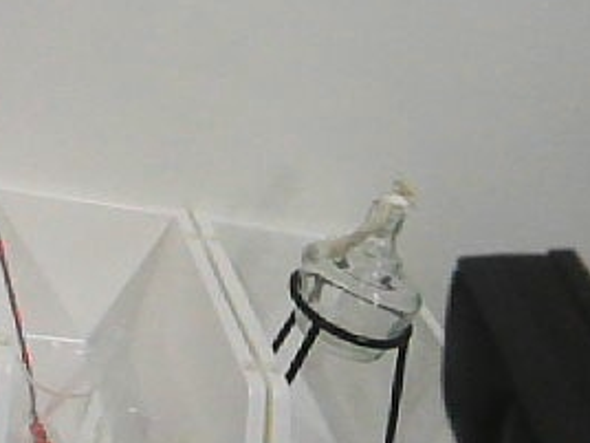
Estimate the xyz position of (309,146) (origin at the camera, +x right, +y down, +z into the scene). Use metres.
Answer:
(0.010, -0.053, 0.782)

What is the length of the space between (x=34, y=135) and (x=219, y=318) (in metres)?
0.17

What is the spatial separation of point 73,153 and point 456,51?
0.28 metres

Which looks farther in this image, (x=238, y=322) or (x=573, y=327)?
(x=238, y=322)

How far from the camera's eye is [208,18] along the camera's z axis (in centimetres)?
70.2

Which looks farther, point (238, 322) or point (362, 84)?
point (362, 84)

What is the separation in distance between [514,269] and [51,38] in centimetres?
60.1

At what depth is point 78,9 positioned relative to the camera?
66.9 cm

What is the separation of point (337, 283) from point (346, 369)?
12.1 centimetres

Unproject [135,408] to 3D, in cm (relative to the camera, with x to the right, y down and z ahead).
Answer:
(-10.5, 12.1, 73.1)

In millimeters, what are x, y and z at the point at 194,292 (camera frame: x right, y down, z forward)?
(-65, 45, 708)

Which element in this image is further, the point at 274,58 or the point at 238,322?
the point at 274,58

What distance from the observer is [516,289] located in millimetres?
106

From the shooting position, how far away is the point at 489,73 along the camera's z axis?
0.80 m

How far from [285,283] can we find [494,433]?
2.291ft

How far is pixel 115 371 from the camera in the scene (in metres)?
0.76

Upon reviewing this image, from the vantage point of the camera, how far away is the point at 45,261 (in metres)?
0.74

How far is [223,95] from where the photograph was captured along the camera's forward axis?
737 millimetres

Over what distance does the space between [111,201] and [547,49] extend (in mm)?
334

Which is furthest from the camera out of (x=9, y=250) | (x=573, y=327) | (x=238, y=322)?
(x=9, y=250)

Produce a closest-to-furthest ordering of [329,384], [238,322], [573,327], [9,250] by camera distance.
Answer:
[573,327]
[238,322]
[9,250]
[329,384]

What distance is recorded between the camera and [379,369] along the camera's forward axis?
741 millimetres

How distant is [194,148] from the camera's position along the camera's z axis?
0.75m
